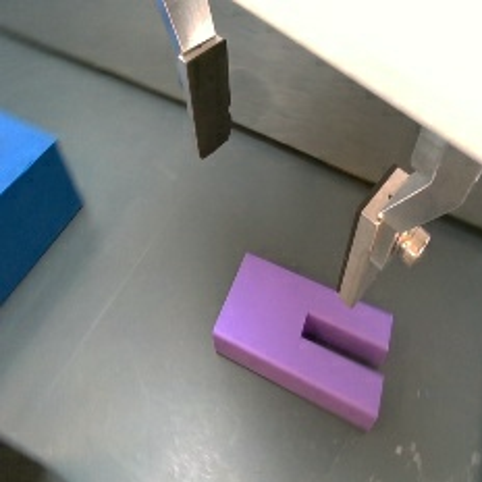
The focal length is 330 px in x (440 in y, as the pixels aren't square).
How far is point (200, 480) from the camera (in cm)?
17.7
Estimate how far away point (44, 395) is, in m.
0.198
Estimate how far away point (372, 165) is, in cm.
27.3
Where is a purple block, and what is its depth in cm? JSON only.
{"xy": [293, 331], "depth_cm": 19.6}
